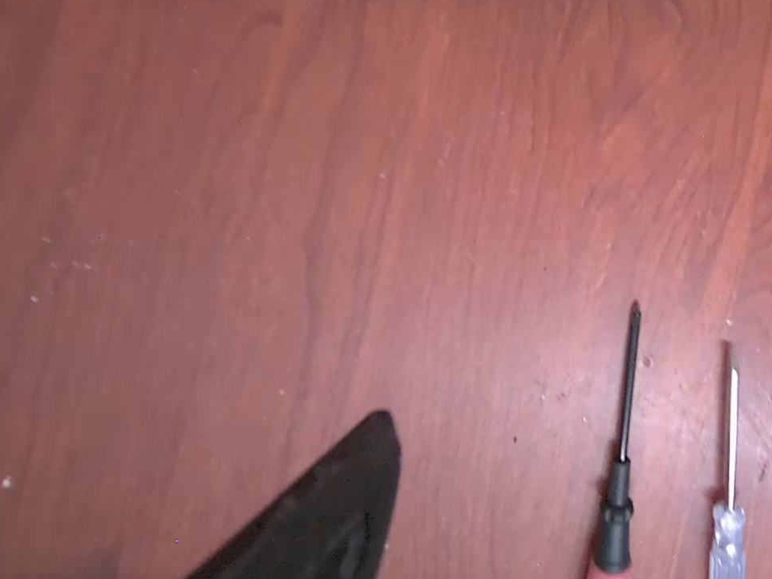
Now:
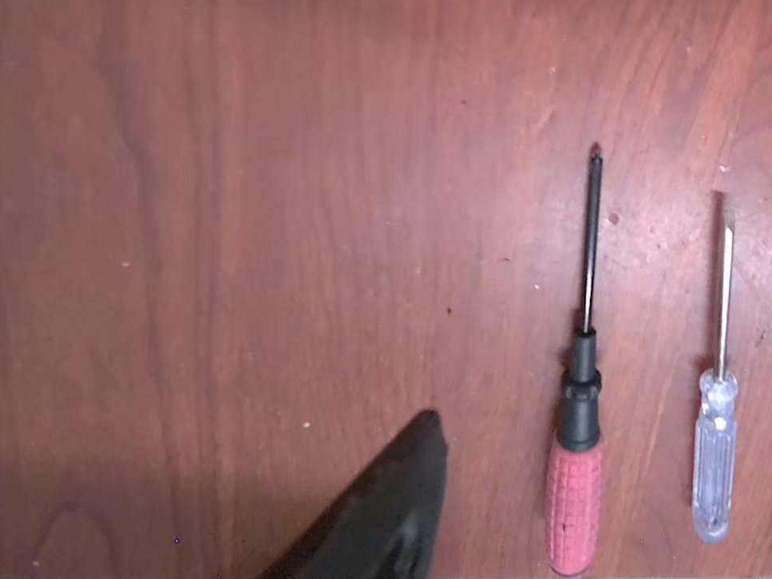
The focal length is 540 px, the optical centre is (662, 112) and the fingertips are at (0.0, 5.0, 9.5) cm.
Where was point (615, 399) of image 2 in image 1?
[642, 529]
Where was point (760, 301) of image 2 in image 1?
[761, 437]
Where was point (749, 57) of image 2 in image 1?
[746, 238]
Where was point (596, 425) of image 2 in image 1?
[627, 549]
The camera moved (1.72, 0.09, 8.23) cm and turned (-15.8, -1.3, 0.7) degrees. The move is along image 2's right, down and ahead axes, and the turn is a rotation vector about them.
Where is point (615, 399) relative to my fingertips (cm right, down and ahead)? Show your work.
In image 1: (642, 529)
Lens distortion: small, but non-square pixels can throw off triangulation
Depth ≈ 22.5 cm
Right of the camera ≈ -2.0 cm
Down from the camera ≈ 11.2 cm
Offset = (right, down, depth) − fingertips = (-2.0, 11.2, 22.5) − (0.0, 5.0, 9.5) = (-2.0, 6.2, 13.0) cm
Between the fingers? no
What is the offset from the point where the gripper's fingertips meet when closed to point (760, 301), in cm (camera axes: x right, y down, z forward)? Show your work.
In image 1: (761, 437)
Lens distortion: small, but non-square pixels can throw off triangulation
Depth ≈ 22.4 cm
Right of the camera ≈ 4.1 cm
Down from the camera ≈ 7.3 cm
Offset = (right, down, depth) − fingertips = (4.1, 7.3, 22.4) − (0.0, 5.0, 9.5) = (4.1, 2.3, 12.9) cm
Between the fingers? no
